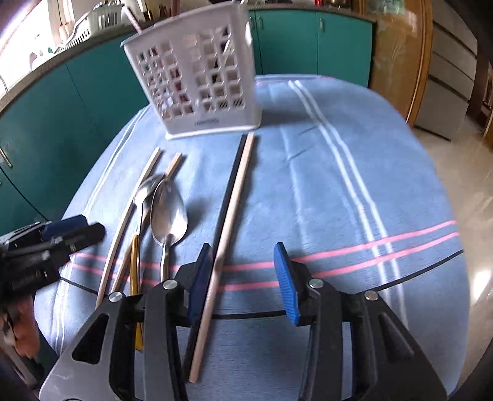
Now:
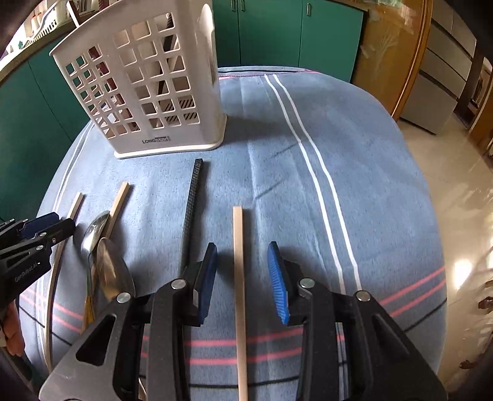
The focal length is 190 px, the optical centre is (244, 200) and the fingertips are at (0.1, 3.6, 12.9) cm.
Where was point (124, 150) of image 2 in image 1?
[176, 132]
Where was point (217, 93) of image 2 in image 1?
[255, 88]
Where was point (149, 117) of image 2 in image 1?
[204, 101]
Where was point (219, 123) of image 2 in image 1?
[258, 111]
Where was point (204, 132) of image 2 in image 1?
[248, 115]
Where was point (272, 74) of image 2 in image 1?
[295, 80]
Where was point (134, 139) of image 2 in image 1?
[187, 121]
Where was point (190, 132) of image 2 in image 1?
[236, 115]
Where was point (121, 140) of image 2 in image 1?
[175, 122]
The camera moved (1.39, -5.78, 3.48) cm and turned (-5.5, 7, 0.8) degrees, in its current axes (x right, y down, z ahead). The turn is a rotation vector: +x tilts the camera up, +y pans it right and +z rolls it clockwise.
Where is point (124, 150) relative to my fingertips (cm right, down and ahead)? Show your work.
Same point in image 1: (176, 132)
Lens distortion: noticeable, but triangulation still works here
With the camera's turn undone = (176, 132) rotated by (5.5, -7, -0.8) degrees = (144, 107)
Shift in y = 107 − 150 = -43 px
Pixels from centre = 107 − 200 = -93 px
Depth = (focal length × move down − pixels from centre × move ahead) ÷ shift = (190 × (-5.78) − (-93) × 3.48) ÷ (-43) = (-1098.2 − (-323.64)) ÷ (-43) = -774.56 ÷ (-43) = 18.0 cm
Right of the camera ≈ -13.7 cm
Down from the camera ≈ -5.6 cm
From the fingertips = (right, down, depth) − fingertips = (-13.7, -5.6, 18.0) − (0.1, 3.6, 12.9) = (-13.8, -9.2, 5.1) cm
If I closed now, would that point be between the fingertips? no
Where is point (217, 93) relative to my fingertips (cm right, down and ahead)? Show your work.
Same point in image 1: (255, 88)
Lens distortion: too large to triangulate
Depth by eye ≈ 16.0 cm
Right of the camera ≈ -2.6 cm
Down from the camera ≈ -10.2 cm
From the fingertips = (right, down, depth) − fingertips = (-2.6, -10.2, 16.0) − (0.1, 3.6, 12.9) = (-2.7, -13.8, 3.1) cm
If I closed now, would that point be between the fingertips? no
